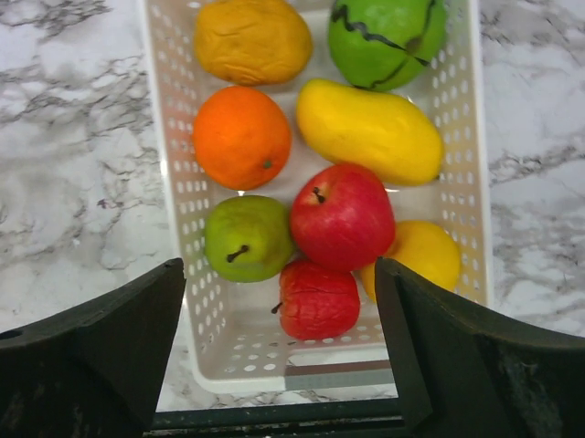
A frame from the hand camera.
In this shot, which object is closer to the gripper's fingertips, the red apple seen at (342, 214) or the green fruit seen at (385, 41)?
red apple

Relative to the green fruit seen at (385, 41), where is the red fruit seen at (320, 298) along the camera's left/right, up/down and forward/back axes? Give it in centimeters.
left by 3.8, down by 17.0, forward by 4.0

